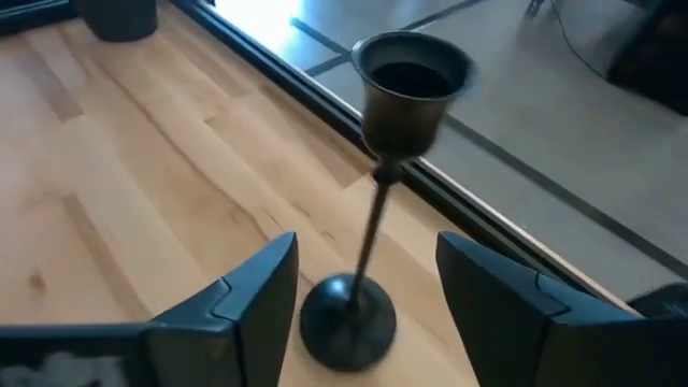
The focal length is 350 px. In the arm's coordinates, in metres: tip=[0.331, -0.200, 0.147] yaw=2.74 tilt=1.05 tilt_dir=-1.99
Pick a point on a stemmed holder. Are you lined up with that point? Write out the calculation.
Stemmed holder: pixel (414, 70)
Spot straight below the gripper: (351, 370)
Offset right in the image ≈ 0.009 m
Offset up in the image ≈ 0.031 m
Image right, in the arm's axes = (cos(yaw), sin(yaw)) = (cos(2.74), sin(2.74)) = (-0.920, 0.391)
Image up, in the arm's axes = (-sin(yaw), cos(yaw)) = (-0.391, -0.920)
Move = offset right * image right + offset up * image up = 0.009 * (-0.920, 0.391) + 0.031 * (-0.391, -0.920) = (-0.020, -0.025) m
New position = tip + move = (0.331, -0.200) + (-0.020, -0.025) = (0.311, -0.225) m
Length of the move = sqrt((-0.020)^2 + (-0.025)^2) = 0.032 m
Lined up (within 0.02 m)? 0.032 >= 0.02, so no
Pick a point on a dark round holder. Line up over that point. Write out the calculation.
Dark round holder: pixel (347, 328)
Spot straight below the gripper: (351, 370)
Offset right in the image ≈ -0.003 m
Offset up in the image ≈ 0.024 m
Image right, in the arm's axes = (cos(yaw), sin(yaw)) = (cos(2.74), sin(2.74)) = (-0.920, 0.391)
Image up, in the arm's axes = (-sin(yaw), cos(yaw)) = (-0.391, -0.920)
Move = offset right * image right + offset up * image up = -0.003 * (-0.920, 0.391) + 0.024 * (-0.391, -0.920) = (-0.007, -0.023) m
New position = tip + move = (0.331, -0.200) + (-0.007, -0.023) = (0.324, -0.223) m
Length of the move = sqrt((-0.007)^2 + (-0.023)^2) = 0.024 m
Lined up to begin with (within 0.02 m)? 0.024 >= 0.02, so no
